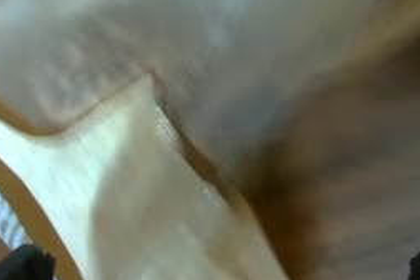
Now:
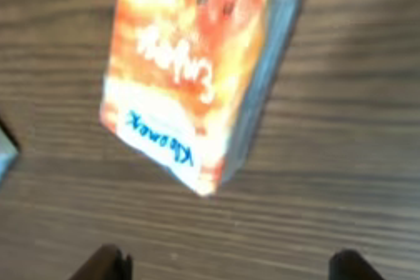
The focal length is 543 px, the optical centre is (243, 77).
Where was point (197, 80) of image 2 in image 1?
out of view
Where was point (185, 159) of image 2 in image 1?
out of view
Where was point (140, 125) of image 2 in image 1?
out of view
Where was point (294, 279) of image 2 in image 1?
out of view
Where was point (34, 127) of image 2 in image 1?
out of view
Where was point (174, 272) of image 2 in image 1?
out of view
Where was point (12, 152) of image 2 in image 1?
out of view
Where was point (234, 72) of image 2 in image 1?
out of view
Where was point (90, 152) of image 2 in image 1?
out of view
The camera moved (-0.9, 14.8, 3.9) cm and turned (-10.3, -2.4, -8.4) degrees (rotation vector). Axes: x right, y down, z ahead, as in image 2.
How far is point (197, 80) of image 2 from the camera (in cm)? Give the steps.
Match in image 1: out of view, so can't triangulate
Estimated depth: about 16.3 cm
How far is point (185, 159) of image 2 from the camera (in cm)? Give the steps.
Match in image 1: out of view, so can't triangulate
Estimated depth: about 17.7 cm
